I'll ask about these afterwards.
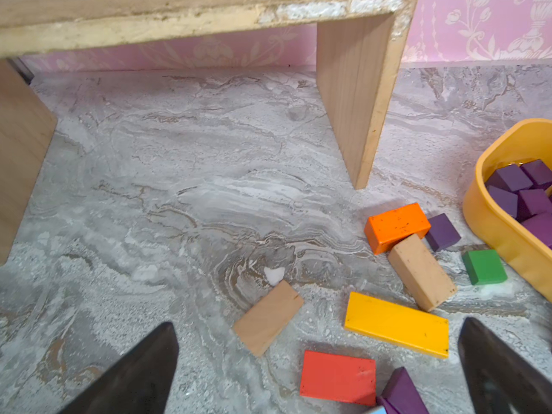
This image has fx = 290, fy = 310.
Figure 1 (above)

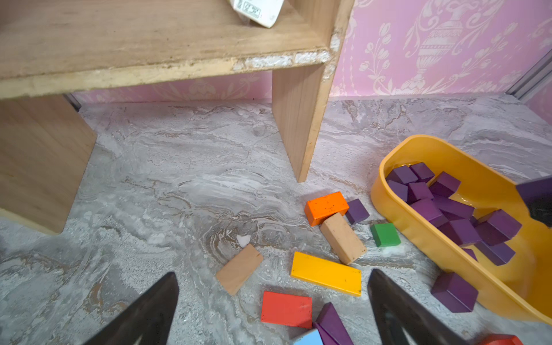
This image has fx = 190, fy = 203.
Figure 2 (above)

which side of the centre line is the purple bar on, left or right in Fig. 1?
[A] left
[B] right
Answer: B
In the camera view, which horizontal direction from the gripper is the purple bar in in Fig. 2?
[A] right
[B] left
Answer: A
